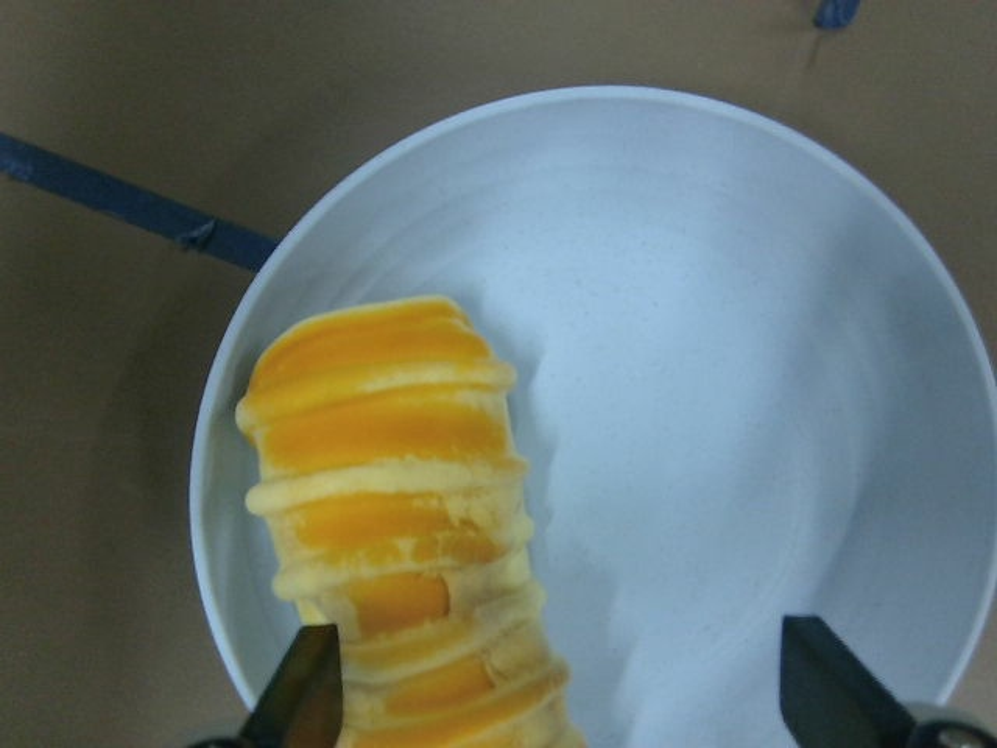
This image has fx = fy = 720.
Query: alignment move for the plate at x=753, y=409? Answer in a sentence.
Result: Before approaching the plate, the arm must first move 5.7 centimetres to the right and 4.5 centimetres up.
Query: How much further along its pointing direction must the tool tip go to reach the level of the plate? Answer in a sentence.
Result: Looking down the gripper's axis, the fingertips are behind the plate by 4.3 centimetres.
